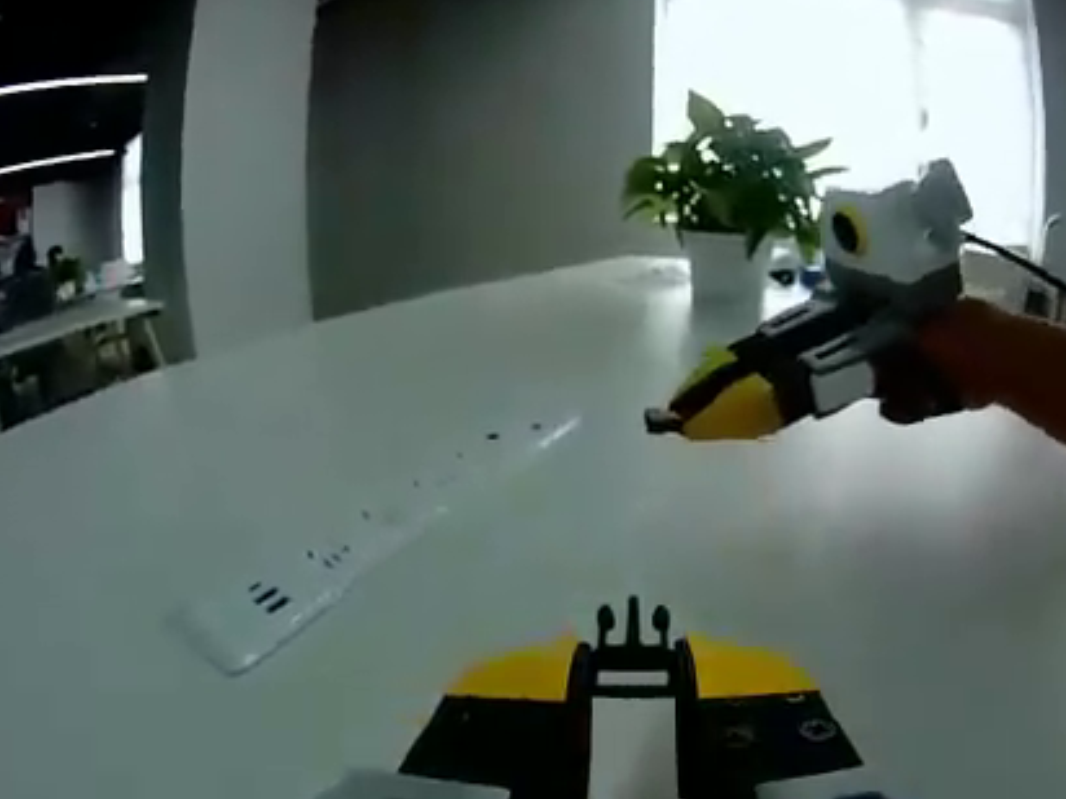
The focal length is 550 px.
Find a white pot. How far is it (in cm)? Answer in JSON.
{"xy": [728, 277], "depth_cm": 86.2}
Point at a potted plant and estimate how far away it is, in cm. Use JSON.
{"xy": [733, 187], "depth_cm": 77.7}
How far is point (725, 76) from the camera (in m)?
2.018
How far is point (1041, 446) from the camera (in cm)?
35.9
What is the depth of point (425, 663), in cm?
17.2
